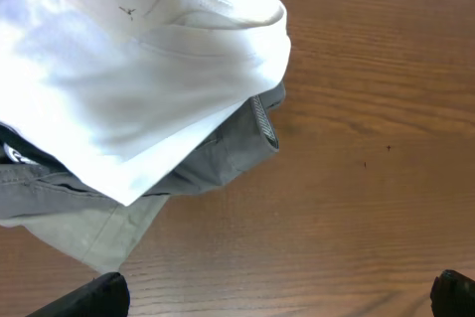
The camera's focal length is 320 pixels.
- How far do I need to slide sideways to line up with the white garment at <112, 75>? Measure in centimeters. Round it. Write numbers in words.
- left ten centimetres
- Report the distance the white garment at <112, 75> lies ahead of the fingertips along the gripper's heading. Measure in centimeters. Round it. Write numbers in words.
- twelve centimetres
